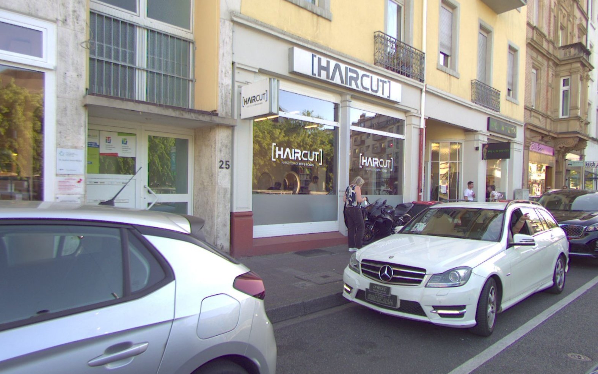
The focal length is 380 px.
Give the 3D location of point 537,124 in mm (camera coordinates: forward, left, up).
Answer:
(18174, -11304, 2854)

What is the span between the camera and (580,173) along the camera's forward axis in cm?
2512

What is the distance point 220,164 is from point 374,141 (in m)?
8.60

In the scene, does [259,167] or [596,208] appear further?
[259,167]

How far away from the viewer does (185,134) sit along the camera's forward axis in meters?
7.40

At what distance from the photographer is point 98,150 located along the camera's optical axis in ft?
20.8

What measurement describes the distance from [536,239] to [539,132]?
16547mm

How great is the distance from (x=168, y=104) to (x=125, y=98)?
66 centimetres

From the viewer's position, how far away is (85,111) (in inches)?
239

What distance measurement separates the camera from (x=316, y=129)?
605 inches

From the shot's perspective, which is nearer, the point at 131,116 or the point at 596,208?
the point at 131,116

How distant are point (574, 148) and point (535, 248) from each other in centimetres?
2279

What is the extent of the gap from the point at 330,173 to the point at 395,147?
122 inches

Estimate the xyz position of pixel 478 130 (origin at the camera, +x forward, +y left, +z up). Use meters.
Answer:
(14.56, -6.85, 2.06)

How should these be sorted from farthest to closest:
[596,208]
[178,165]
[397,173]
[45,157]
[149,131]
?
[397,173] > [596,208] > [178,165] > [149,131] > [45,157]

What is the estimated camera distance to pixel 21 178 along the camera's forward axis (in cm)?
514

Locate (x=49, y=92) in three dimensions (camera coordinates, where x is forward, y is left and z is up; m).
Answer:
(5.14, 3.45, 1.25)

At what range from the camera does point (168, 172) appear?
8.46 meters

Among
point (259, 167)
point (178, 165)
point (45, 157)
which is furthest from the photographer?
point (259, 167)

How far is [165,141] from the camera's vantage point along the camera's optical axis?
8673 mm

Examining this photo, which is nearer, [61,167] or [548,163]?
[61,167]

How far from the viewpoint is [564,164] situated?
22115mm

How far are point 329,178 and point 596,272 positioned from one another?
574cm
